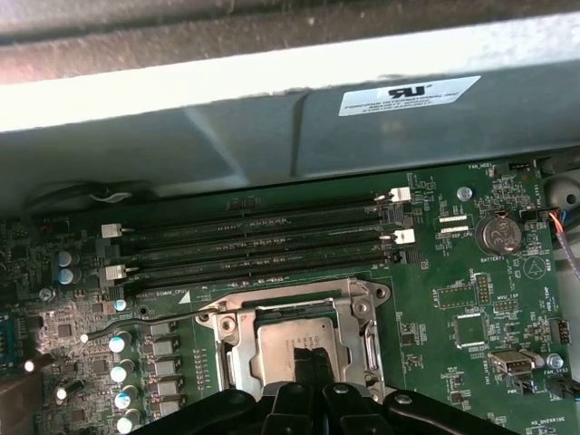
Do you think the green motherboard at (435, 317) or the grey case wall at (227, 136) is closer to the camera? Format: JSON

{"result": "grey case wall"}

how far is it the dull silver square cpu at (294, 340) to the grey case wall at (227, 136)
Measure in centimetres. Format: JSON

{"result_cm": 11.6}

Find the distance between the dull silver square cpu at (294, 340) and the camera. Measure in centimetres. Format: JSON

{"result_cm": 18.0}

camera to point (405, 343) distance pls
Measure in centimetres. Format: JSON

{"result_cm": 18.9}

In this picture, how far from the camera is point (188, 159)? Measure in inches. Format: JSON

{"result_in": 5.2}

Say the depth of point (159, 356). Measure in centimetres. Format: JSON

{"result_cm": 18.3}

